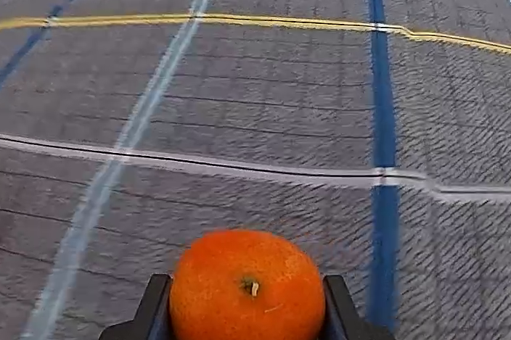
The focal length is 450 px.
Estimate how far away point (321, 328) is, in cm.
10.2
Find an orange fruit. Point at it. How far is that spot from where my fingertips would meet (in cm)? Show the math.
Where the fingertips would meet: at (249, 296), depth ~ 12.9 cm
Orange fruit: at (247, 301), depth ~ 9.3 cm
Ahead = object depth - fingertip depth = 9.3 - 12.9 = -3.6 cm
Right of the fingertips ~ -0.1 cm
Down from the fingertips ~ -0.9 cm
Total distance = sqrt(ahead**2 + right**2 + down**2) = sqrt((-3.6)**2 + (-0.1)**2 + (-0.9)**2) = 3.7 cm
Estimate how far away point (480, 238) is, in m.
0.14
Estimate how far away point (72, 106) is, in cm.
20.2
